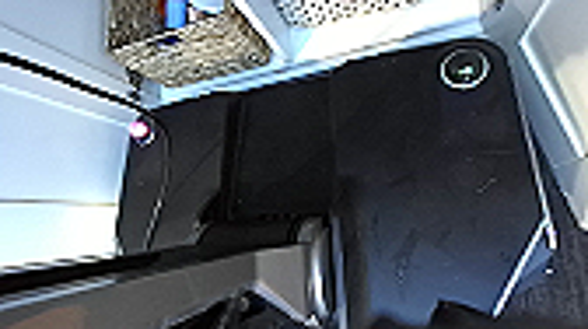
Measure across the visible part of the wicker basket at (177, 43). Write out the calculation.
Physical size ≈ 35.2 cm
Opposite edges: (110, 43), (264, 43)
Apparent size = 264 - 110 = 154 px
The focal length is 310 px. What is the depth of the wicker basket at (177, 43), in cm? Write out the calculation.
Depth = focal length · physical size / apparent size = 310 · 35.2 / 154 = 70.9 cm
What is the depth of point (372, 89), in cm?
44.6
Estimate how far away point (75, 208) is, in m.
0.60
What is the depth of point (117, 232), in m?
0.57
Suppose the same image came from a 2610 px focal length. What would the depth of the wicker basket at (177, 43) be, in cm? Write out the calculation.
Depth = focal length · physical size / apparent size = 2610 · 35.2 / 154 = 596.6 cm
